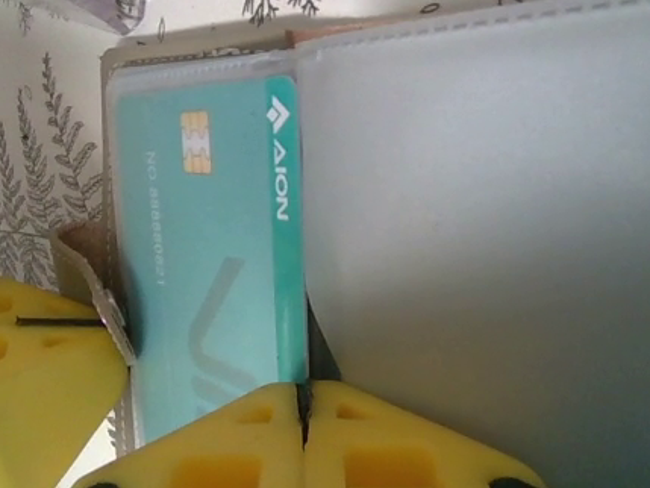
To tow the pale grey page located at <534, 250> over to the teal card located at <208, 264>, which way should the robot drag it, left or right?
Left
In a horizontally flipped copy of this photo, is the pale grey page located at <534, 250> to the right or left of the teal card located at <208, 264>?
Left
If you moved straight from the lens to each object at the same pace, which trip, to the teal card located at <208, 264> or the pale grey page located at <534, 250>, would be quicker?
The pale grey page
